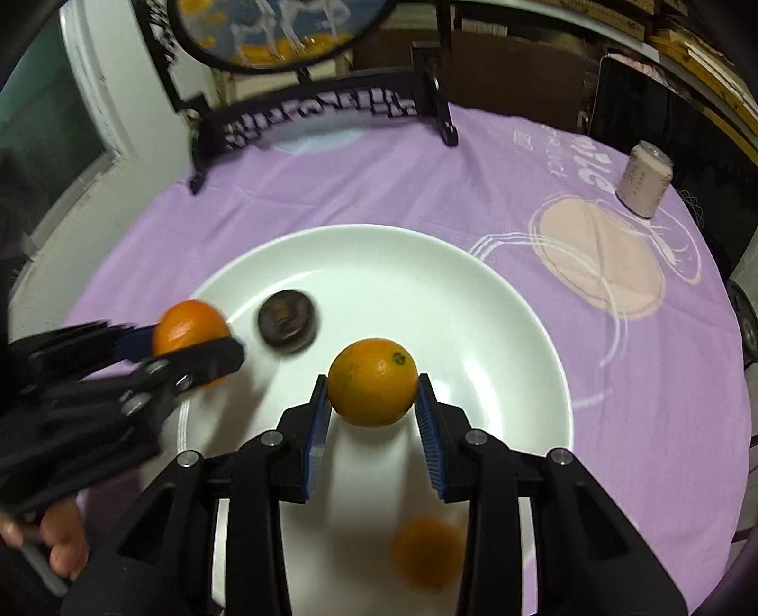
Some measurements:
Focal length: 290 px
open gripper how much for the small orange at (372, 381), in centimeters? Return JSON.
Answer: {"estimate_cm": 3.6}
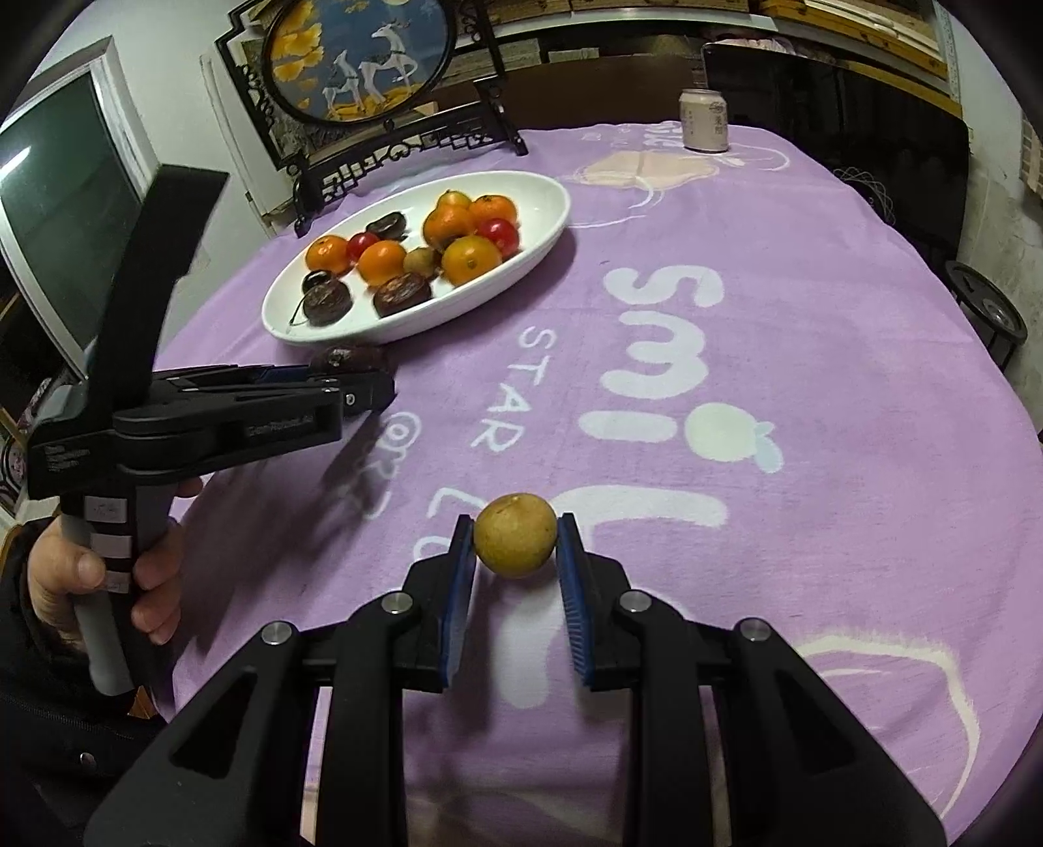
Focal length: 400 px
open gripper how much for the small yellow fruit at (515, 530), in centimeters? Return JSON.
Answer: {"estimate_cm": 2.3}
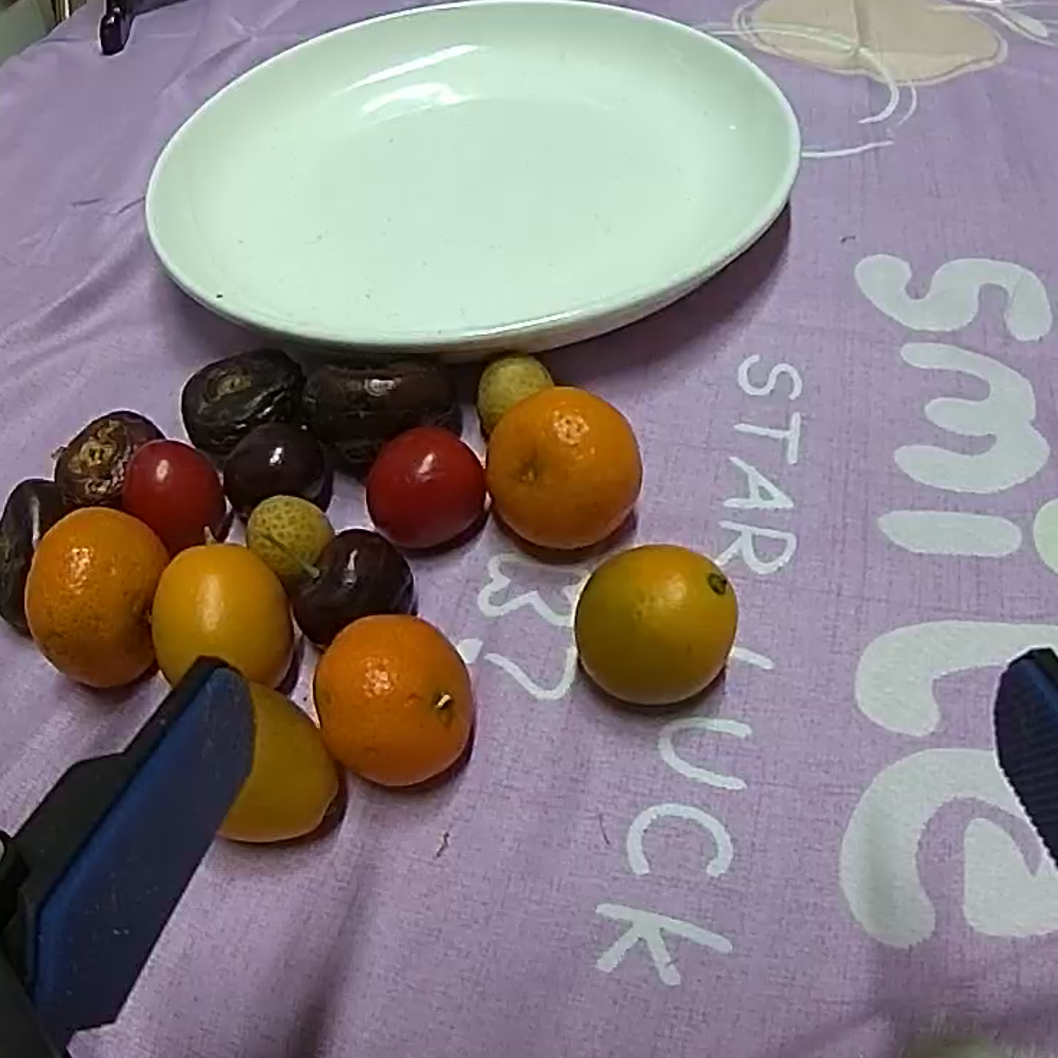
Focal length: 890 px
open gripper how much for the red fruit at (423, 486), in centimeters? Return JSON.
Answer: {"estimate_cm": 3.1}
